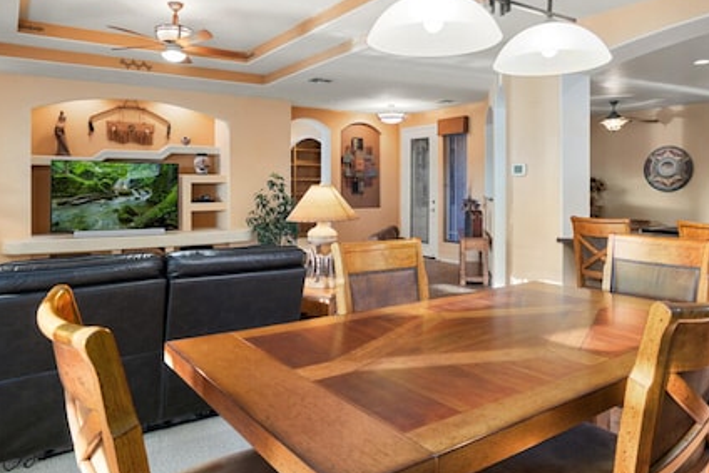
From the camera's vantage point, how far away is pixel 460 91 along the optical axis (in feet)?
20.9

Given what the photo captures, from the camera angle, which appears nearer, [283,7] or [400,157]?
[283,7]

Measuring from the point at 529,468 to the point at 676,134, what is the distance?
778cm

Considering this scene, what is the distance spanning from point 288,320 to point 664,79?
17.2 ft

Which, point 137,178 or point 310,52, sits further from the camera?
point 137,178

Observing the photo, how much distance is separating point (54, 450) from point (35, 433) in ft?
0.48

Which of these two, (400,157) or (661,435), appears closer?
(661,435)

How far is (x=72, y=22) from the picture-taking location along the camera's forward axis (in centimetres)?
416

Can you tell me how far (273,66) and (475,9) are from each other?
4.18m

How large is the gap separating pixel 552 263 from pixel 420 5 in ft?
10.9

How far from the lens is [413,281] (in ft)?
6.95

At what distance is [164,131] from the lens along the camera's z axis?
22.0ft

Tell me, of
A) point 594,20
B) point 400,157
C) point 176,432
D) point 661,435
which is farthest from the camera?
point 400,157

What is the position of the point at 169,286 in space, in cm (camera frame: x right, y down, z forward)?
(-82, 22, 231)

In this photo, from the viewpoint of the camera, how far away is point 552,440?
1397 millimetres

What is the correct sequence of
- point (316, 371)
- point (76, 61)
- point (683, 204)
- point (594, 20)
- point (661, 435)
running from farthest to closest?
point (683, 204)
point (76, 61)
point (594, 20)
point (316, 371)
point (661, 435)

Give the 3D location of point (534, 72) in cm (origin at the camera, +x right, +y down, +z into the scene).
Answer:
(68, -62, 195)

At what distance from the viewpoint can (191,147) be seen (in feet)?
20.7

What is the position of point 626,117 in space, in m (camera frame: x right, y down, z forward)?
(4.09, -1.81, 7.86)

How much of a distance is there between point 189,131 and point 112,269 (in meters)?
5.05

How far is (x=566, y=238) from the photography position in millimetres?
4016

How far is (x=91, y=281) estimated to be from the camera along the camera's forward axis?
2.12 meters

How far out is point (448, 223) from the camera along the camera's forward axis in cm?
824
